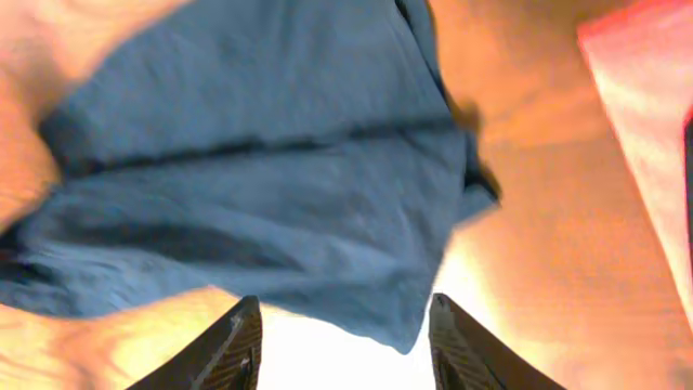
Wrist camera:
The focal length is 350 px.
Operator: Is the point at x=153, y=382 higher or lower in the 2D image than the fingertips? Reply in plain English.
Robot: The point at x=153, y=382 is lower in the 2D image.
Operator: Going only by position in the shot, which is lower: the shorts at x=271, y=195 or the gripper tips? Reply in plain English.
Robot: The gripper tips are lower in the shot.
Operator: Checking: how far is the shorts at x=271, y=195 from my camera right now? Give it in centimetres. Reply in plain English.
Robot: 35.7 cm, roughly.
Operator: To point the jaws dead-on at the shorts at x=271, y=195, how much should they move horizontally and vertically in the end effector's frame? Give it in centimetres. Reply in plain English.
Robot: In the tool frame, pointing the fingers straight at the shorts at x=271, y=195 calls for a shift of 7.5 cm left and 7.9 cm down.
